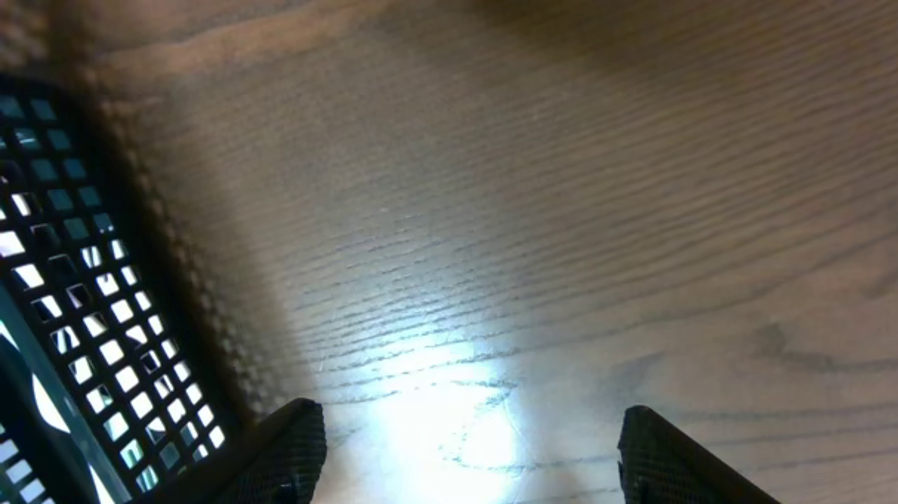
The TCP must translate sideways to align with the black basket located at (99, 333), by 142 millimeters left.
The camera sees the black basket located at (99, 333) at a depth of 182 millimeters.
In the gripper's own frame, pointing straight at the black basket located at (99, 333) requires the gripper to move down.
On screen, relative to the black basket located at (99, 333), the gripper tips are lower.
